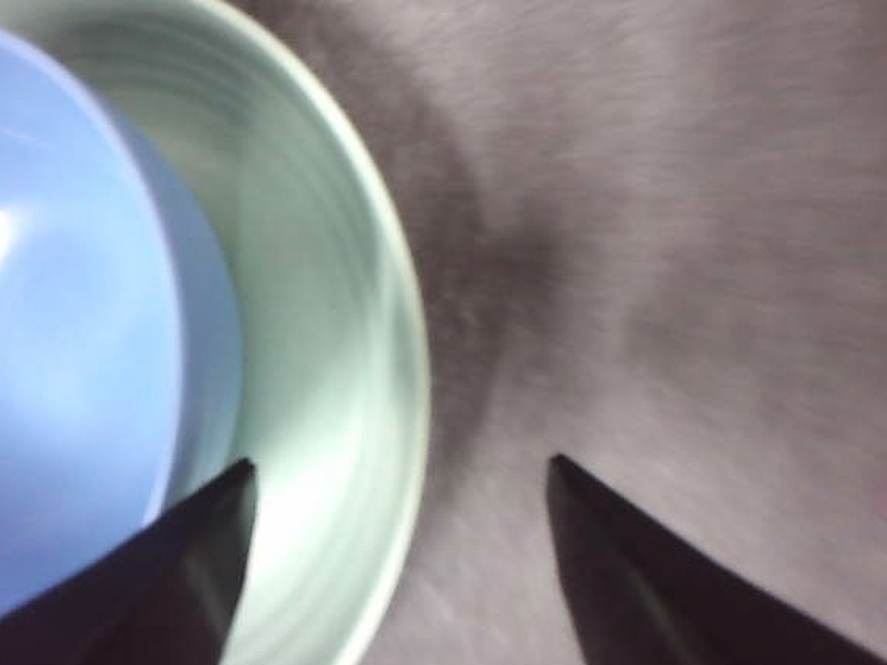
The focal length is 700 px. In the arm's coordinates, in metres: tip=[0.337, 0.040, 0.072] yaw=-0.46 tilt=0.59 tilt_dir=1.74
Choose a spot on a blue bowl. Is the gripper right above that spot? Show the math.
Blue bowl: pixel (64, 366)
Going straight down, the gripper lands at: (468, 456)
Error right in the image ~ -0.112 m
Error up in the image ~ 0.019 m
Image right, in the arm's axes = (cos(yaw), sin(yaw)) = (cos(-0.46), sin(-0.46)) = (0.896, -0.444)
Image up, in the arm's axes = (-sin(yaw), cos(yaw)) = (0.444, 0.896)
Move = error right * image right + error up * image up = -0.112 * (0.896, -0.444) + 0.019 * (0.444, 0.896) = (-0.092, 0.067) m
Goal = tip + move = (0.337, 0.040) + (-0.092, 0.067) = (0.245, 0.107) m
Length of the move = sqrt((-0.092)**2 + 0.067**2) = 0.114 m
Lined up (within 0.02 m)? 0.114 >= 0.02, so no
